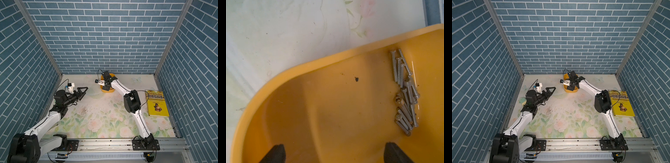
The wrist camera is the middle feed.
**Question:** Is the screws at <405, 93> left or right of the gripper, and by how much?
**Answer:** Looks like 4.4 inches right.

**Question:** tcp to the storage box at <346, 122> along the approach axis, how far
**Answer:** 2.9 inches from the fingertips.

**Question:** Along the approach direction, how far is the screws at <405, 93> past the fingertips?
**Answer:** Around 4.7 inches forward.

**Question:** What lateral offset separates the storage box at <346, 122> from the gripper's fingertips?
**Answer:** 0.8 inches right, approximately.

